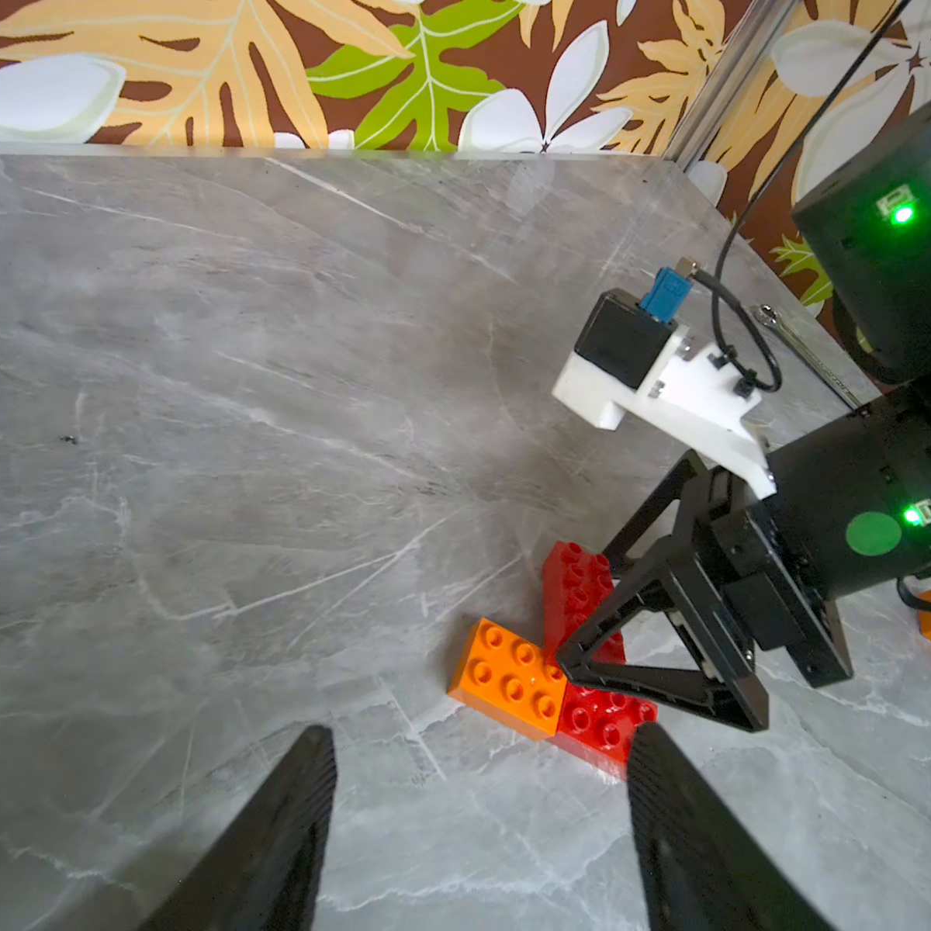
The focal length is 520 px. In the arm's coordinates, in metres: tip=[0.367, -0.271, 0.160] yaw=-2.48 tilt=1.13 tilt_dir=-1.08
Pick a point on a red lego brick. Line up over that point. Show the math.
Red lego brick: pixel (601, 719)
Spot straight below the gripper: (356, 817)
Offset right in the picture ≈ 0.103 m
Offset up in the picture ≈ 0.036 m
Picture right, in the arm's axes = (cos(yaw), sin(yaw)) = (cos(-2.48), sin(-2.48)) = (-0.789, -0.614)
Picture up, in the arm's axes = (-sin(yaw), cos(yaw)) = (0.614, -0.789)
Move = offset right · picture right + offset up · picture up = 0.103 · (-0.789, -0.614) + 0.036 · (0.614, -0.789) = (-0.059, -0.092) m
Goal = tip + move = (0.367, -0.271) + (-0.059, -0.092) = (0.308, -0.363) m
Distance to move = √((-0.059)² + (-0.092)²) = 0.109 m
Lined up already (within 0.02 m)? 0.109 ≥ 0.02, so no
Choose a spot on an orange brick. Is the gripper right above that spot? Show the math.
Orange brick: pixel (508, 683)
Spot straight below the gripper: (356, 817)
Offset right in the picture ≈ 0.056 m
Offset up in the picture ≈ 0.046 m
Picture right, in the arm's axes = (cos(yaw), sin(yaw)) = (cos(-2.48), sin(-2.48)) = (-0.789, -0.614)
Picture up, in the arm's axes = (-sin(yaw), cos(yaw)) = (0.614, -0.789)
Move = offset right · picture right + offset up · picture up = 0.056 · (-0.789, -0.614) + 0.046 · (0.614, -0.789) = (-0.016, -0.071) m
Goal = tip + move = (0.367, -0.271) + (-0.016, -0.071) = (0.351, -0.342) m
Distance to move = √((-0.016)² + (-0.071)²) = 0.073 m
Lined up (within 0.02 m)? 0.073 ≥ 0.02, so no
